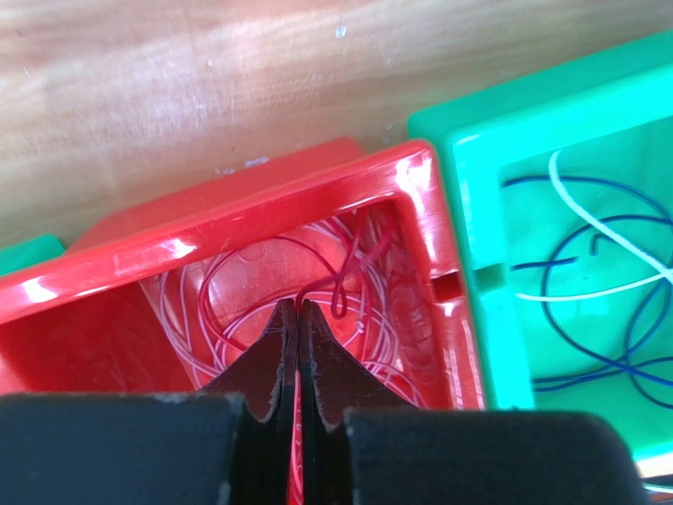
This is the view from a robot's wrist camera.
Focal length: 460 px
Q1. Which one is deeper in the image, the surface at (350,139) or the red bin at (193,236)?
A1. surface at (350,139)

